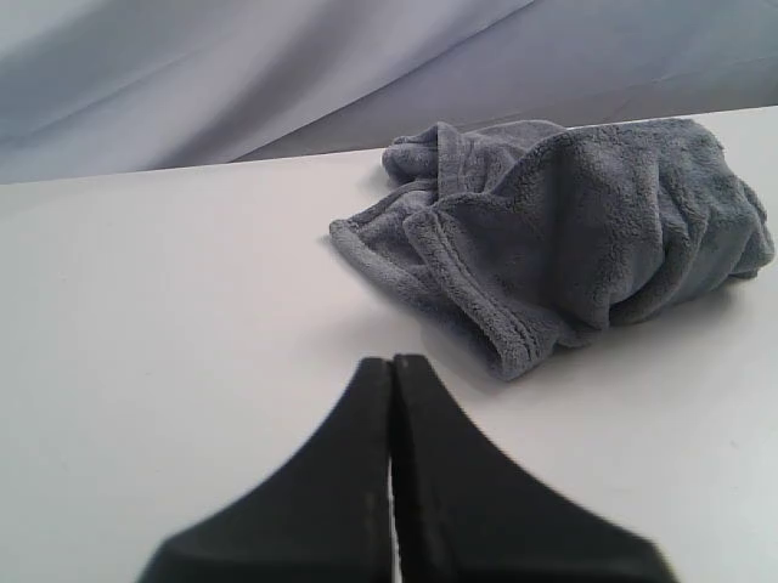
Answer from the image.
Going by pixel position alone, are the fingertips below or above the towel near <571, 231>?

below

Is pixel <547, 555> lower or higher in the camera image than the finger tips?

lower

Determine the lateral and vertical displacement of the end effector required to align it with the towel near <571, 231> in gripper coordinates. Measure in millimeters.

right: 107 mm, then down: 33 mm

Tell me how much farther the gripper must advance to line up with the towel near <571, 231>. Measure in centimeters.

23.6 cm

